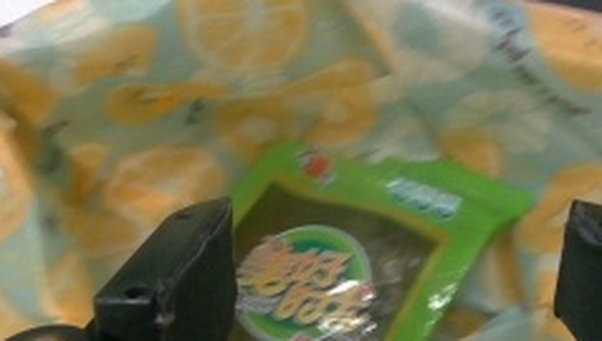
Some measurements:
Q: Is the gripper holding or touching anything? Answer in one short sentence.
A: The gripper's jaws are open and do not appear to be holding anything.
Q: How far is the spot at (1,127) away from the shiny packet near (340,291)?
A: 11.8 cm
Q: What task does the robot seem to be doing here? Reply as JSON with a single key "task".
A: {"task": "reaching for an item lying on a patterned cloth to pick it up"}
Q: Tell me the distance from the viewpoint to the shiny packet near (340,291).
A: 19.8 cm
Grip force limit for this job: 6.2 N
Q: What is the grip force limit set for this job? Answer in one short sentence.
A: The grip force limit is 6.2 N.
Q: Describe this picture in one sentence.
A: A green-edged plastic packet with a round label lies on a pale green cloth printed with orange and yellow fruit, with black gripper jaws at either side.
Q: depth of the spot at (279,269)
A: 21.1 cm
